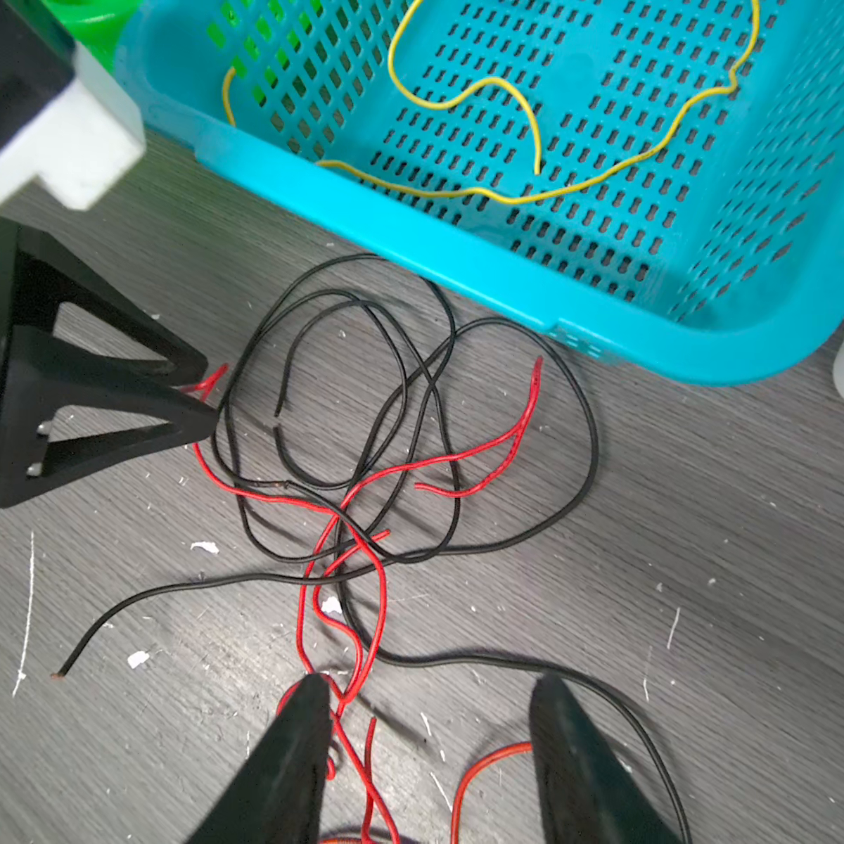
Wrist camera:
**Estimate the gripper-frame move that brings the fingertips to the blue basket @ column 672, row 250.
(a) left 110mm / down 57mm / forward 175mm (b) right 110mm / down 57mm / forward 175mm (c) left 110mm / up 57mm / forward 175mm (d) right 110mm / up 57mm / forward 175mm**
(d)

